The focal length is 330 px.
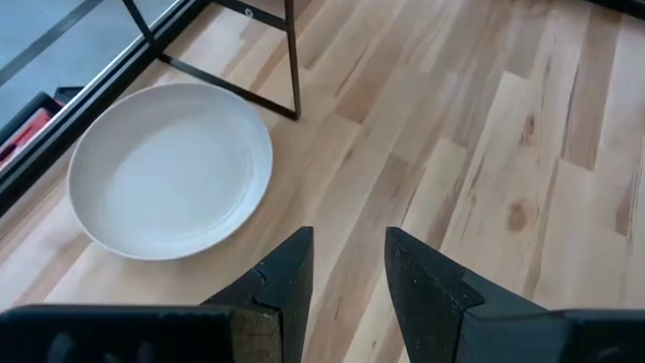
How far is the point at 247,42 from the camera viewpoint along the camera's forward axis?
0.44m

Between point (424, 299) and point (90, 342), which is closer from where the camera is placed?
point (90, 342)

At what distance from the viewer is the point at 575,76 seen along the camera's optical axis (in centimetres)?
44.5

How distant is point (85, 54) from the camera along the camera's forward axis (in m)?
1.55

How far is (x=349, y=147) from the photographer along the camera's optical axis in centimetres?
38.2

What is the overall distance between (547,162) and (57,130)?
55.5 cm

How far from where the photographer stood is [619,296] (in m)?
0.32

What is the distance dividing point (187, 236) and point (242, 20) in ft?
1.02

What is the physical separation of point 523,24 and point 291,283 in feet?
1.89

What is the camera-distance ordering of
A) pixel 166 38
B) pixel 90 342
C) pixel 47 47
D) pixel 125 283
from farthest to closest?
pixel 47 47
pixel 166 38
pixel 125 283
pixel 90 342

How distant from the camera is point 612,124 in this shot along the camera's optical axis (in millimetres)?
413

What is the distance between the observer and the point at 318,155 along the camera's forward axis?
14.82 inches

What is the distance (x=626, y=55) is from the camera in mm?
467

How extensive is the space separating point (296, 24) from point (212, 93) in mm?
172

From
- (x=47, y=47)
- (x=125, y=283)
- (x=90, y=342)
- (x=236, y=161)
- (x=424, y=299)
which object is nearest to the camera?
(x=90, y=342)

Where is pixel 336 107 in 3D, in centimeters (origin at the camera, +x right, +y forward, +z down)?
(1.7, 40.5, -9.1)

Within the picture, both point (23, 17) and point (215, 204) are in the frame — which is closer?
point (215, 204)

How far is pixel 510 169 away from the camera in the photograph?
1.243ft

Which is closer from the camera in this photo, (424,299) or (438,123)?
(424,299)

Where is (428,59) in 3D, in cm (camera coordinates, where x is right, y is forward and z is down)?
(14.4, 44.6, -16.6)

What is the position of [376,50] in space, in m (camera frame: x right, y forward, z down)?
(0.074, 0.449, -0.179)

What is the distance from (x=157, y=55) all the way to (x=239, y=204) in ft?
0.79

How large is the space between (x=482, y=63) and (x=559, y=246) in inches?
10.02
